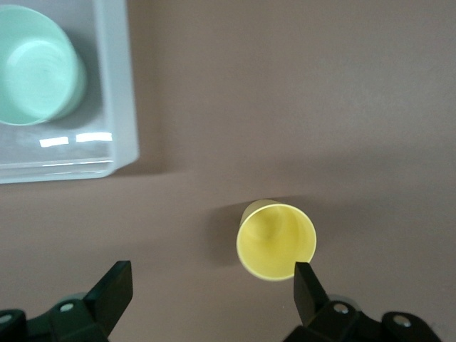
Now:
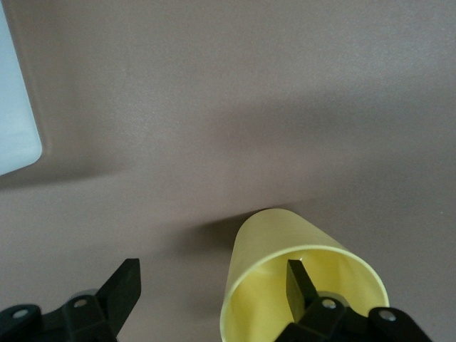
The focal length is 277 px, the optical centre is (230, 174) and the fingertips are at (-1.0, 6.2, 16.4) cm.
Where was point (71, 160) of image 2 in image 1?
[151, 162]
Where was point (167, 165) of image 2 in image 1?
[206, 170]
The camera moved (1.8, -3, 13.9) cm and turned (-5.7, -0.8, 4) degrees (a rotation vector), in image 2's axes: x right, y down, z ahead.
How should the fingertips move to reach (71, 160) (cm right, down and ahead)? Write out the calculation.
In image 1: (151, 162)
Lens distortion: small
Corrected for the turn = (151, 162) rotated by (5.7, 0.8, -4) degrees = (153, 140)
Shift in x = 153 − 71 = 82 px
Pixels from centre = 153 − 230 = -77 px
Depth = (focal length × move right − pixels from centre × move ahead) ÷ shift = (277 × 1.8 − (-77) × 13.9) ÷ 82 = (498.6 − (-1070.3)) ÷ 82 = 1568.9 ÷ 82 = 19.1 cm
Right of the camera = (x − centre x) × depth ÷ focal length = (71 − 230) × 19.1 ÷ 277 = -11.0 cm
Down from the camera = (y − centre y) × depth ÷ focal length = (160 − 174) × 19.1 ÷ 277 = -1.0 cm
Offset = (right, down, depth) − fingertips = (-11.0, -1.0, 19.1) − (-1.0, 6.2, 16.4) = (-10.0, -7.2, 2.7) cm
Between the fingers? no
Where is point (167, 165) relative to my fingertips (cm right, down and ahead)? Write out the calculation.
In image 1: (206, 170)
Lens distortion: small
Corrected for the turn = (206, 170) rotated by (5.7, 0.8, -4) degrees = (209, 144)
Shift in x = 209 − 167 = 42 px
Pixels from centre = 209 − 230 = -21 px
Depth = (focal length × move right − pixels from centre × move ahead) ÷ shift = (277 × 1.8 − (-21) × 13.9) ÷ 42 = (498.6 − (-291.9)) ÷ 42 = 790.5 ÷ 42 = 18.8 cm
Right of the camera = (x − centre x) × depth ÷ focal length = (167 − 230) × 18.8 ÷ 277 = -4.3 cm
Down from the camera = (y − centre y) × depth ÷ focal length = (165 − 174) × 18.8 ÷ 277 = -0.6 cm
Offset = (right, down, depth) − fingertips = (-4.3, -0.6, 18.8) − (-1.0, 6.2, 16.4) = (-3.3, -6.8, 2.4) cm
Between the fingers? no
